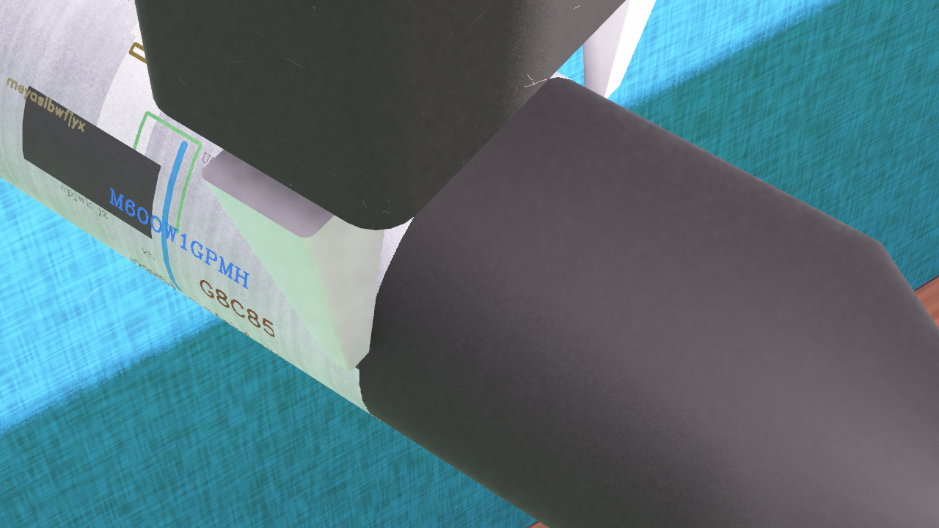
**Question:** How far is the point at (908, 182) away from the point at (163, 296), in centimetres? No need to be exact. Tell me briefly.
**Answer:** It's about 69 cm.

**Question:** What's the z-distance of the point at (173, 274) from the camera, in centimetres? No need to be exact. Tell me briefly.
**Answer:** The camera is 39 cm from the point at (173, 274).

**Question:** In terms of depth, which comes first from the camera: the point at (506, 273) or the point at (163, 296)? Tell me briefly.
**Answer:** The point at (506, 273), I think.

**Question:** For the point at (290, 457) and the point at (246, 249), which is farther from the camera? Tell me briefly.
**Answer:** The point at (290, 457) is deeper.

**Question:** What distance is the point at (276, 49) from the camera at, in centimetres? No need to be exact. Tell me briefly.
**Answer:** Approximately 25 cm.

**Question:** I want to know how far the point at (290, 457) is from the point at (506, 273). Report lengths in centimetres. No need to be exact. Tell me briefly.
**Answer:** Approximately 77 cm.

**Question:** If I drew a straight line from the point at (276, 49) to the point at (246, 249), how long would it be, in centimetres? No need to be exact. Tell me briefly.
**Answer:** My estimate is 12 cm.

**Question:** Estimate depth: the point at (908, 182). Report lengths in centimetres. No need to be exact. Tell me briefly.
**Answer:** About 137 cm from the camera.

